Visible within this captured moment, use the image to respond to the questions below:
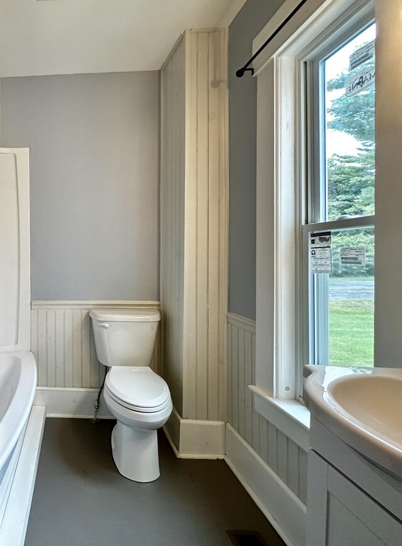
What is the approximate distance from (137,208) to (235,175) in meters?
0.91

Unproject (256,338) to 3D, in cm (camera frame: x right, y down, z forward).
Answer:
(27, 32, 161)

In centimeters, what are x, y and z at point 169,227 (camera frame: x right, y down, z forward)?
(-21, -31, 228)

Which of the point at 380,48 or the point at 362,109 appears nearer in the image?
the point at 380,48

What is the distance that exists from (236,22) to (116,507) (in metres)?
2.55

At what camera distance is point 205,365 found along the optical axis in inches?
78.8

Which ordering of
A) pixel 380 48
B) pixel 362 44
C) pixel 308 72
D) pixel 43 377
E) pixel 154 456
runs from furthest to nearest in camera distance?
pixel 43 377, pixel 154 456, pixel 308 72, pixel 362 44, pixel 380 48

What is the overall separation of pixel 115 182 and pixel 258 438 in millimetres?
1943

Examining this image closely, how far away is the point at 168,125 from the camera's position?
7.59 ft

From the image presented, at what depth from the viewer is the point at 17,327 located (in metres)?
2.41

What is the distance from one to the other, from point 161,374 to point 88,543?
122 cm

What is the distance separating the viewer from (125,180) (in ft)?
8.10

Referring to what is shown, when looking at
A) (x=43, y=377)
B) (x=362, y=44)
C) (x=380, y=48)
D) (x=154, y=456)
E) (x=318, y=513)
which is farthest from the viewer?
(x=43, y=377)

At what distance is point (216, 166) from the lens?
6.48 feet

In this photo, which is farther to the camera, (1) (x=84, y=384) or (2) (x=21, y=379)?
(1) (x=84, y=384)

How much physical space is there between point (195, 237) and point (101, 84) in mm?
1444

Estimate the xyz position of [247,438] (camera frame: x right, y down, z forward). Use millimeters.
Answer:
(243, 869, 1738)

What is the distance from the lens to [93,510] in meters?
1.52

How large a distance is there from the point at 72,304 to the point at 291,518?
6.19 feet

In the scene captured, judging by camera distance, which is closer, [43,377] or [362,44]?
[362,44]

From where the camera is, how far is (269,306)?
1512 mm

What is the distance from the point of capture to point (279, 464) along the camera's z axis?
4.77 ft

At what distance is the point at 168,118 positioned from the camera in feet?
7.65
